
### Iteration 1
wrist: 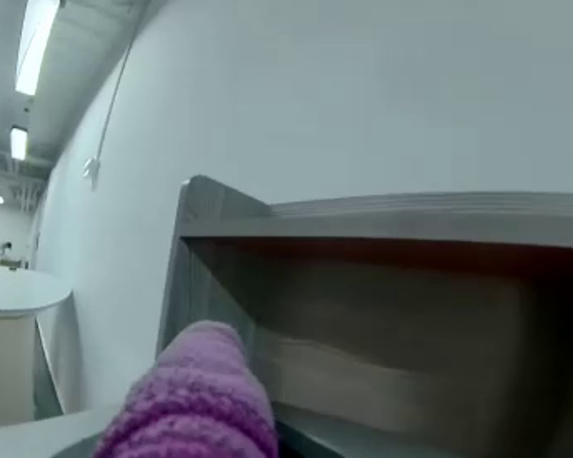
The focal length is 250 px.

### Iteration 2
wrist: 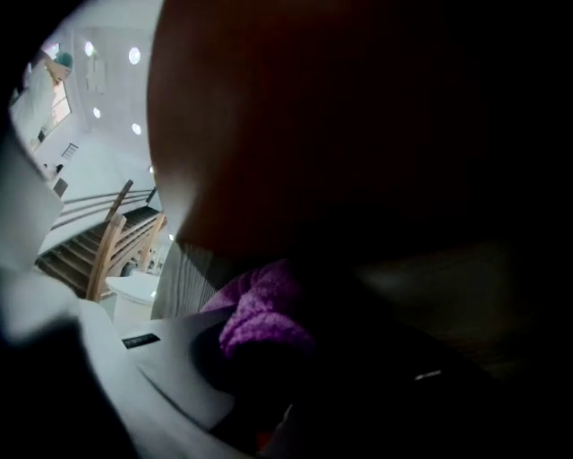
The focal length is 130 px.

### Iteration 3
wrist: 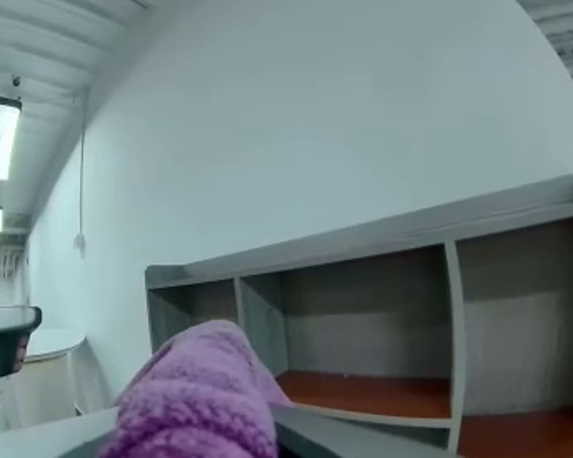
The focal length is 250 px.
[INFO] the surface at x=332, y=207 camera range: 48.7 cm
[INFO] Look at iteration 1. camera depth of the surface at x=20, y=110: 171.6 cm
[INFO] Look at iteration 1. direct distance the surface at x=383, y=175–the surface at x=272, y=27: 35.3 cm
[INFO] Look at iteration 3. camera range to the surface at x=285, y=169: 54.4 cm
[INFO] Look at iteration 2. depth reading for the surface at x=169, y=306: 9.0 cm
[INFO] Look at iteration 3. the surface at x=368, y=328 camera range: 40.6 cm
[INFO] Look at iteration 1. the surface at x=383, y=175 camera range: 24.9 cm
